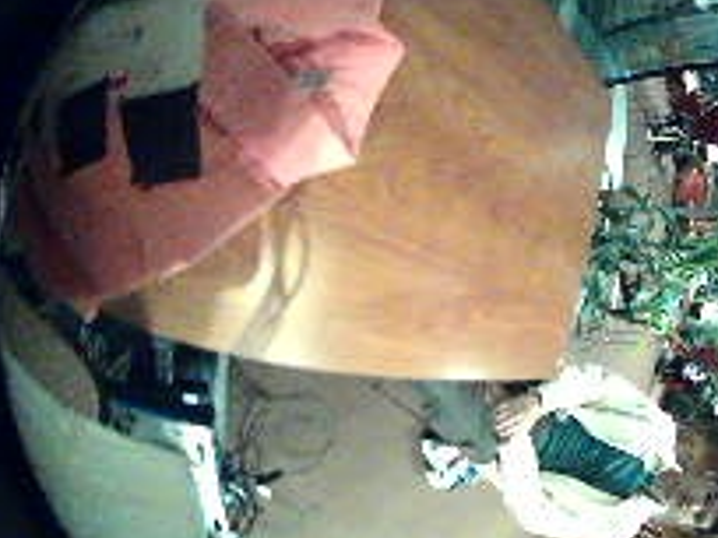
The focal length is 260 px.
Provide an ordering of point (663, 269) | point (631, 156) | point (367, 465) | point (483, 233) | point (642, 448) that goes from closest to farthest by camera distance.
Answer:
point (483, 233) → point (642, 448) → point (663, 269) → point (367, 465) → point (631, 156)

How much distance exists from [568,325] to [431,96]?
39.3 centimetres

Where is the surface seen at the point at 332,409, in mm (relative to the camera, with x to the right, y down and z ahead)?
(-140, 565, 1048)

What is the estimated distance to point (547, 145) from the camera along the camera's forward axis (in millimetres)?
274

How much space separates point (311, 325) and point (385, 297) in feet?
0.22

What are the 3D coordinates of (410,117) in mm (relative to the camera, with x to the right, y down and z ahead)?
(38, -139, 223)

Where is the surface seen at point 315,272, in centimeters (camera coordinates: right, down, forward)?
(-3.5, 0.3, 22.0)

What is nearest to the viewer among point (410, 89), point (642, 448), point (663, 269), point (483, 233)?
point (410, 89)

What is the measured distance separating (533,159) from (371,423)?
118.5cm

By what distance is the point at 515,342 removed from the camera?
293mm

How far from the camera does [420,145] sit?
229 millimetres

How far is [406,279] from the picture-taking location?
241 mm

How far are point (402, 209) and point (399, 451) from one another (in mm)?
1324

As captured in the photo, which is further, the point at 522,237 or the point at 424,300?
the point at 522,237

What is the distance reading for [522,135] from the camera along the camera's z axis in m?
0.26

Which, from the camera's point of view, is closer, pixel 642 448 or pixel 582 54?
pixel 582 54

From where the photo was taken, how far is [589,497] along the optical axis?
1.176 ft

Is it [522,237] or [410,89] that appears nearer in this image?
[410,89]

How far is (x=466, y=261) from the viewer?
0.844 ft

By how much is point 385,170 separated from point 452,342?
0.18 metres

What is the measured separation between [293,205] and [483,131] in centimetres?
20.8

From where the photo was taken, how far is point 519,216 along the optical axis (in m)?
0.27

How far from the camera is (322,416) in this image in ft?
3.40
